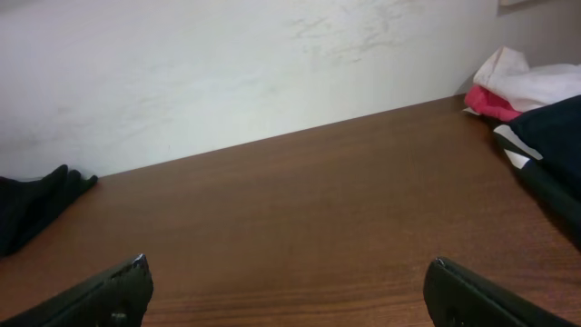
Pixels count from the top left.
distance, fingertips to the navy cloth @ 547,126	398 mm
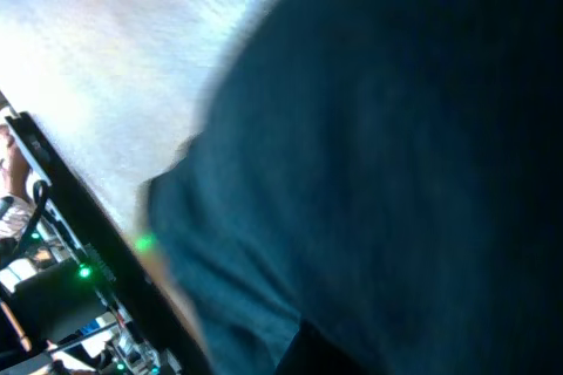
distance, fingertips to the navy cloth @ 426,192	51 mm
